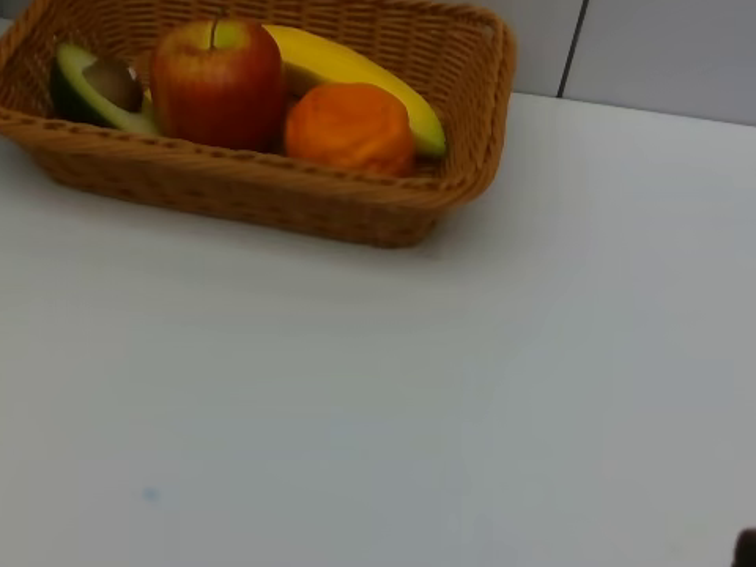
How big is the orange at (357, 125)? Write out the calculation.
Real span: about 7.1 cm
Endpoints: (289, 115), (413, 135)
Span in pixels = sqrt((413 - 289)^2 + (135 - 115)^2) = 126 px
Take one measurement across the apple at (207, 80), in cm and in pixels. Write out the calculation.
Real span: about 7.6 cm
Endpoints: (152, 73), (284, 90)
Span in pixels = sqrt((284 - 152)^2 + (90 - 73)^2) = 133 px
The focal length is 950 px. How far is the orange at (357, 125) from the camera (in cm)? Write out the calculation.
Distance from the camera = focal length * real span / span in pixels = 950 * 7.1 / 126 = 53.5 cm
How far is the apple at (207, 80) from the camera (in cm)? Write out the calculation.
Distance from the camera = focal length * real span / span in pixels = 950 * 7.6 / 133 = 54.3 cm
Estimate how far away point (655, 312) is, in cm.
53.7
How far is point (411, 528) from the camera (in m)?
0.43
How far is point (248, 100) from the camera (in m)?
0.54
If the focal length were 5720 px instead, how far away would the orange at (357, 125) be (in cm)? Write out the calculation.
Distance from the camera = focal length * real span / span in pixels = 5720 * 7.1 / 126 = 322.3 cm
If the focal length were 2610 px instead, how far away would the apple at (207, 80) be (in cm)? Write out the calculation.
Distance from the camera = focal length * real span / span in pixels = 2610 * 7.6 / 133 = 149.1 cm
